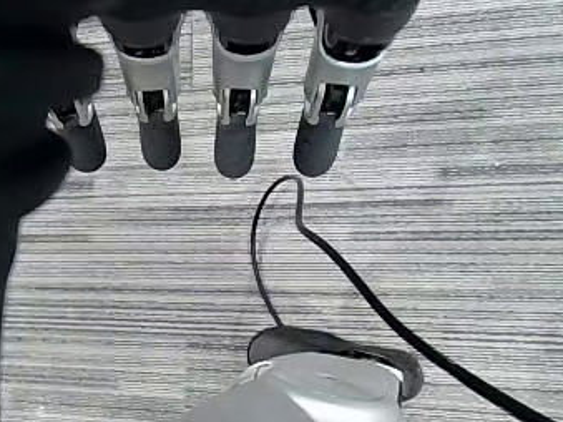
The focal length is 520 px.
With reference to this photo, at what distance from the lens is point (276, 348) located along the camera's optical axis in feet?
1.948

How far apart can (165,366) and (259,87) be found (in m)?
0.513

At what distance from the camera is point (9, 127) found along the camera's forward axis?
63 mm

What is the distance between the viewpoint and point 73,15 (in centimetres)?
6.9

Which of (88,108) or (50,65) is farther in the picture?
(88,108)

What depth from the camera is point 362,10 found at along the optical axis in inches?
4.10

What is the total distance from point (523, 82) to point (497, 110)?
38 mm

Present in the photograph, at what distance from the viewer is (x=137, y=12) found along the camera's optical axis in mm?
94

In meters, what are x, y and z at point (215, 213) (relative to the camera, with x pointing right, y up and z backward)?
(-0.080, -0.003, -0.635)

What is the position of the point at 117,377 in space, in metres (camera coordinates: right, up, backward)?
(-0.204, -0.208, -0.616)

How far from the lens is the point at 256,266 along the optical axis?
0.621 meters

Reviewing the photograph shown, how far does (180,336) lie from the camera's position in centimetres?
61.6

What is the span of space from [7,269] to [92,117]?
0.084 m

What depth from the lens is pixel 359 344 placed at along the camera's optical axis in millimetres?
596

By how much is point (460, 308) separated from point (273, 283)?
0.203 meters

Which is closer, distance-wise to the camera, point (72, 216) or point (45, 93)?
point (45, 93)

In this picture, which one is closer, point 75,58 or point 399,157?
point 75,58

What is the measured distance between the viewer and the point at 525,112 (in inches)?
24.53

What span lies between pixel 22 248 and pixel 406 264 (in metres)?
0.483

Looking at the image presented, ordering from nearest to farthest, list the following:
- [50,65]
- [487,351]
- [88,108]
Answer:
[50,65], [88,108], [487,351]

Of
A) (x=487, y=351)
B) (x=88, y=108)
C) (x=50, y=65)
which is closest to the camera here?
(x=50, y=65)

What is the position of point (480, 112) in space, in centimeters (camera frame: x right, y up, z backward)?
(20.8, 10.1, -62.6)

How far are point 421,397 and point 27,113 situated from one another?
0.599 meters
